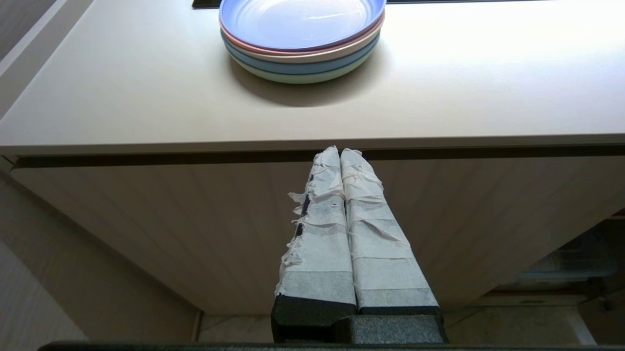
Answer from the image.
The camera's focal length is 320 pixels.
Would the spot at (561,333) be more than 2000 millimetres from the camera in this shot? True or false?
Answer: false
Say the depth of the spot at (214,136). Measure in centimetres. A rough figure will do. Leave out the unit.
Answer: 31
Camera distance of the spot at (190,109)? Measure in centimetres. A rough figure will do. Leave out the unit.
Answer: 33
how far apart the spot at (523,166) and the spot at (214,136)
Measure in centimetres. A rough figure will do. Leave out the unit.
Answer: 33
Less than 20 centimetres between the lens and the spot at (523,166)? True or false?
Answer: false
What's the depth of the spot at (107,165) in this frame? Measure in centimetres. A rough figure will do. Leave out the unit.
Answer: 33
